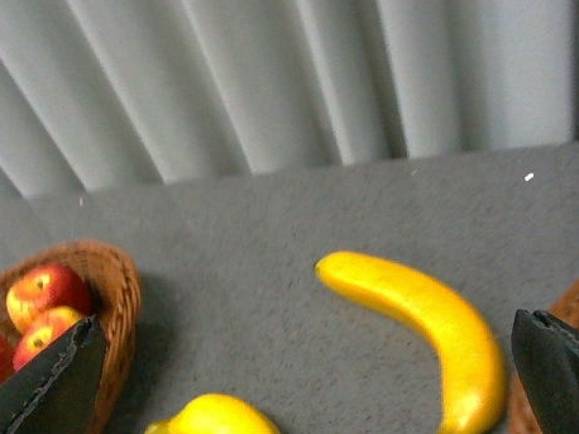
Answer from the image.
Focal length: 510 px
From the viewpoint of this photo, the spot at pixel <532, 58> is 46.6 cm away.
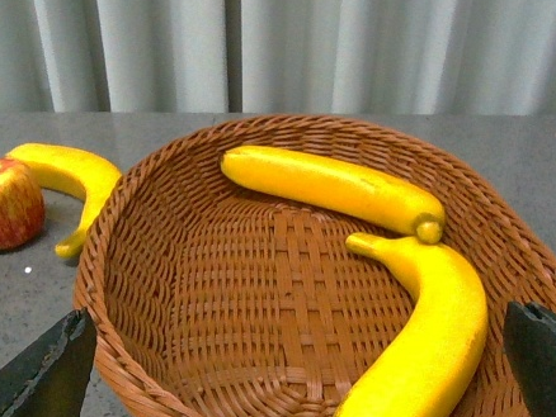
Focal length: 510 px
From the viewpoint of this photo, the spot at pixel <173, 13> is 62.0 cm away.
